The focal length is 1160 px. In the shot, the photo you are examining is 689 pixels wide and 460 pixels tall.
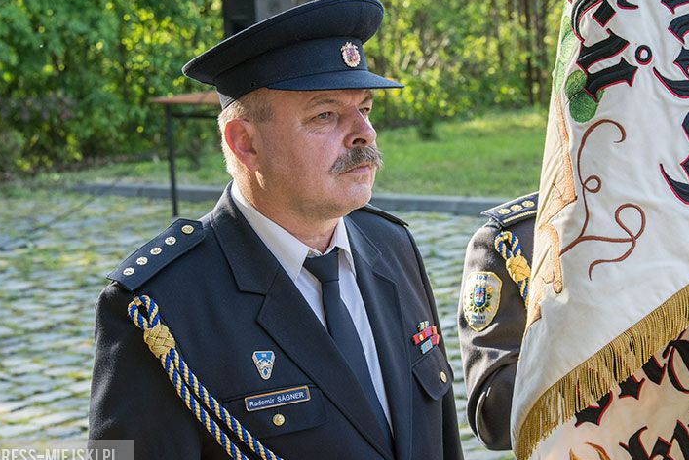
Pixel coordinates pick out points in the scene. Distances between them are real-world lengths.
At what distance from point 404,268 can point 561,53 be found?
0.77 meters

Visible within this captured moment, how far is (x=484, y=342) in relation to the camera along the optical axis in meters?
2.76

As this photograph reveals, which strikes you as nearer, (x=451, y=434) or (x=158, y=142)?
(x=451, y=434)

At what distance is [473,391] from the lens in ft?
8.95

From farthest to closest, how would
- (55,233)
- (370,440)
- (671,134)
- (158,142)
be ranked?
(158,142)
(55,233)
(370,440)
(671,134)

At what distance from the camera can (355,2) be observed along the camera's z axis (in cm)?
246

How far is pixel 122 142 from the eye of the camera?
16.2m

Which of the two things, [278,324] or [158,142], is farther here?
[158,142]

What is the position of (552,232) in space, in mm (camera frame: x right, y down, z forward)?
(380, 4, 2122)

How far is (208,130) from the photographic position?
49.9 feet

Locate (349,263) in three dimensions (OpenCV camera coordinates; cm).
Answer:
(1, 7, 255)

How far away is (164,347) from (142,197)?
10147 mm

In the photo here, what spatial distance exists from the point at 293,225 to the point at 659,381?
2.65 ft

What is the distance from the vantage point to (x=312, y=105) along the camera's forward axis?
2.39 m

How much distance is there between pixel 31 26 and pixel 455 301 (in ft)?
30.7

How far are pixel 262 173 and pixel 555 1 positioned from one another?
57.0 feet

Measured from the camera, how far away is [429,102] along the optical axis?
15691mm

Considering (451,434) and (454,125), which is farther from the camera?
(454,125)

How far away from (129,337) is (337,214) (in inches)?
19.3

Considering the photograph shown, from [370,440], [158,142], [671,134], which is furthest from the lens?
[158,142]

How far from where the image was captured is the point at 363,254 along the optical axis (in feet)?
8.54

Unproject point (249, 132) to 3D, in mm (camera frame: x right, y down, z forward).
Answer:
(-200, -207, 2444)

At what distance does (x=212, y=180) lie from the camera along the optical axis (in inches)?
495
